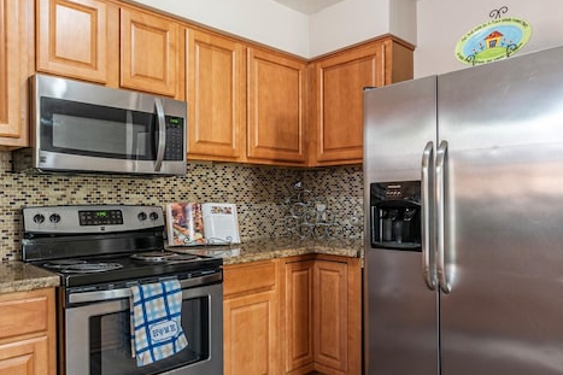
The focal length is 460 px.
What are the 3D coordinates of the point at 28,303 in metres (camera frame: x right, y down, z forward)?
(-0.92, 0.42, 1.60)

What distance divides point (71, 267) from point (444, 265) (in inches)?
62.5

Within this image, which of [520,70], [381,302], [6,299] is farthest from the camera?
[381,302]

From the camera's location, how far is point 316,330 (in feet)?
9.15

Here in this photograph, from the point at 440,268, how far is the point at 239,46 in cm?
174

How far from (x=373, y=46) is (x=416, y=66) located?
14.1 inches

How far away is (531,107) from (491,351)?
38.2 inches

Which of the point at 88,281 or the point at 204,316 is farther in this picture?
the point at 204,316

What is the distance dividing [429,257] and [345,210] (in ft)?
4.26

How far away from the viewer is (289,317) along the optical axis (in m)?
2.67

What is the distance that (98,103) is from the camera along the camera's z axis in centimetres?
206

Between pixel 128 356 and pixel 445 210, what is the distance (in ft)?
4.83

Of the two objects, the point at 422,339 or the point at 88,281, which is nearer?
the point at 88,281

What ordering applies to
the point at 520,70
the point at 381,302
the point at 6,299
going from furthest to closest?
the point at 381,302, the point at 520,70, the point at 6,299

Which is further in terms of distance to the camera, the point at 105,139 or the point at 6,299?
the point at 105,139

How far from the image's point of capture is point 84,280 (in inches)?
66.7

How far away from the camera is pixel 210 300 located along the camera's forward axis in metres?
2.14

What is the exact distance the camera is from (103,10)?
2.19 metres

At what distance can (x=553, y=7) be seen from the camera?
2528 millimetres

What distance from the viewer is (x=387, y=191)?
86.1 inches

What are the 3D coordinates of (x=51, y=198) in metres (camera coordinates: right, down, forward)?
(-1.16, 0.05, 2.23)

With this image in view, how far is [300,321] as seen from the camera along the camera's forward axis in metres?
2.74

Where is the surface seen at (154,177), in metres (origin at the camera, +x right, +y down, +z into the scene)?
(-0.73, -0.05, 2.59)
